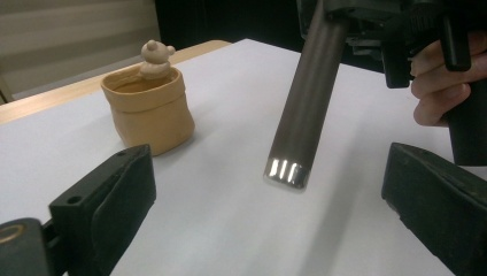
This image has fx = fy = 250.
Splitting the image down the middle and listing items per half, on which half's list, right or left, does the tan pot seen at <153, 119> appear?

Left

Would cropping away the left half of this picture keep the tan pot seen at <153, 119> in view?

No

